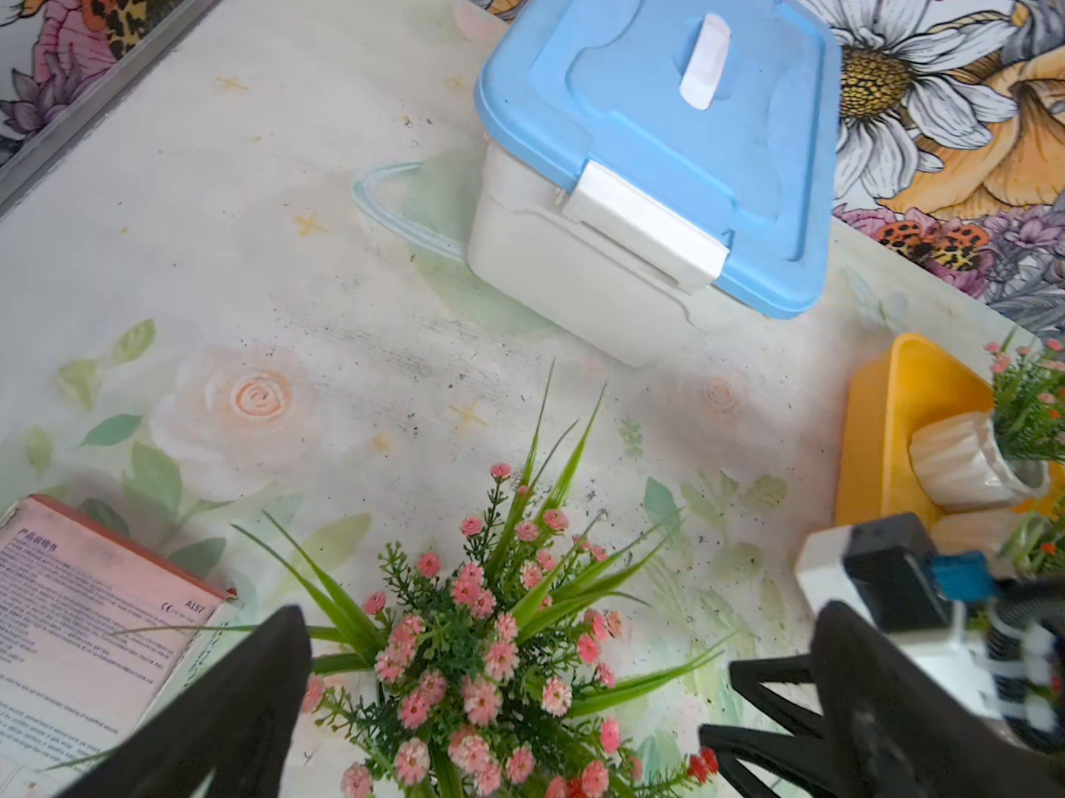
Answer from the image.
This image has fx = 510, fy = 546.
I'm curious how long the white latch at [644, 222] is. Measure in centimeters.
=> Approximately 9.3 cm
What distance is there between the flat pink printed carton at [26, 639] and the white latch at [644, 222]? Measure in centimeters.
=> Approximately 34.0 cm
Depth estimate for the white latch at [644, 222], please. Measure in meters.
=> Approximately 0.283 m
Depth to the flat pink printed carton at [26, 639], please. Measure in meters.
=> Approximately 0.225 m
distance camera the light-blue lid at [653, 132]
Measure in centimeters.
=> Approximately 31.4 cm
